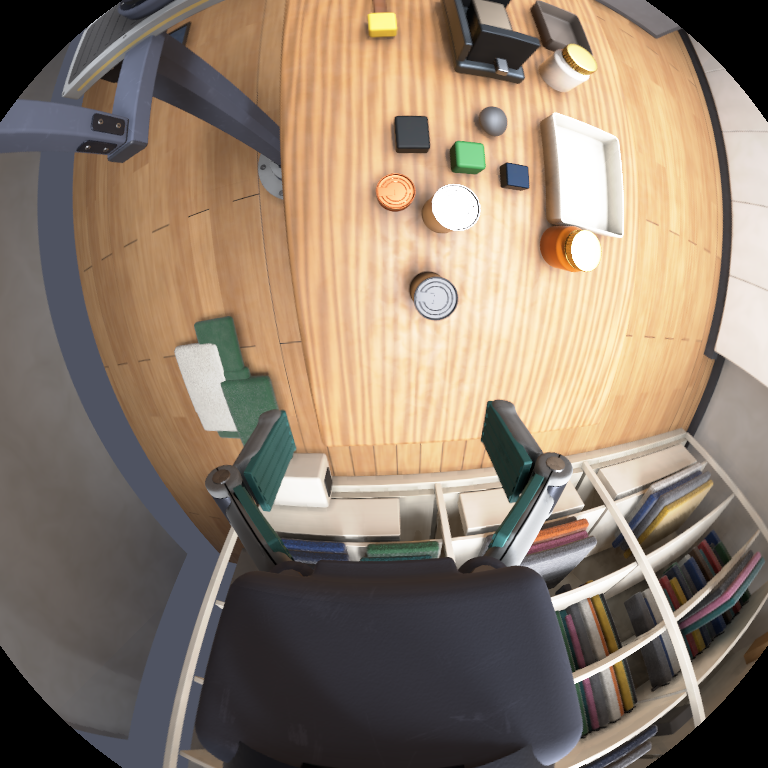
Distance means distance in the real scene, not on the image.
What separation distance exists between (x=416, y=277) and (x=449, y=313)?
8.4 centimetres

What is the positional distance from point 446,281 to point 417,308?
0.179ft

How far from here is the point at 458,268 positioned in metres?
0.413

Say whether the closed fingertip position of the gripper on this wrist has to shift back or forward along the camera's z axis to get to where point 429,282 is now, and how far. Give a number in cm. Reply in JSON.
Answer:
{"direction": "forward", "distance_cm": 21.9}

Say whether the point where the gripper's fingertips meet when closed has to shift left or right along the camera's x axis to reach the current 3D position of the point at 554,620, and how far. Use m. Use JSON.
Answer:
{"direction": "right", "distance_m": 0.032}

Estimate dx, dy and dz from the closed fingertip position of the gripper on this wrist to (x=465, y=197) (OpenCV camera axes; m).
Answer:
(0.098, -0.249, 0.145)

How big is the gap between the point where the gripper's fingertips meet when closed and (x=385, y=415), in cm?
41.3

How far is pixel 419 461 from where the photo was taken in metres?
1.573

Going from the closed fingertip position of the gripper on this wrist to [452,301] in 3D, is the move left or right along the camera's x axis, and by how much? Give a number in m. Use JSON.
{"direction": "right", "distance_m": 0.093}

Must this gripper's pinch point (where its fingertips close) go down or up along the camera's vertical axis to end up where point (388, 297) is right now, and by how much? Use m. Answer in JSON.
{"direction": "up", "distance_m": 0.160}

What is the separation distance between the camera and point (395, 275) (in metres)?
0.420

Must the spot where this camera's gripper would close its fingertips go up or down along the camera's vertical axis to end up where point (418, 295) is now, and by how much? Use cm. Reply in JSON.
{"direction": "up", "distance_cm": 13.9}

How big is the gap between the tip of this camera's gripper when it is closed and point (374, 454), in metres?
1.462

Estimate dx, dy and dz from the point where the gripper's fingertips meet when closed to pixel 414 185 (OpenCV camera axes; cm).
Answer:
(4.5, -32.2, 21.5)

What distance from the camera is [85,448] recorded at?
1.420m

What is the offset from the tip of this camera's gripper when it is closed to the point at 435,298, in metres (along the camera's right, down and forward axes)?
(0.069, -0.136, 0.229)

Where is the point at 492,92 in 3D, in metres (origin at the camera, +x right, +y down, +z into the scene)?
(0.179, -0.480, 0.254)

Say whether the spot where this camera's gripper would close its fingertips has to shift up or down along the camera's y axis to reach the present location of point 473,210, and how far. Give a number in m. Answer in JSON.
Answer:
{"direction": "up", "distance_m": 0.234}

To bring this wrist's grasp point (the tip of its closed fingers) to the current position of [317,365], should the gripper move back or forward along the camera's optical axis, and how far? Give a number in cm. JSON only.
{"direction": "forward", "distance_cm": 36.0}

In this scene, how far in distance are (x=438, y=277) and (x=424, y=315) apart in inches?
2.23
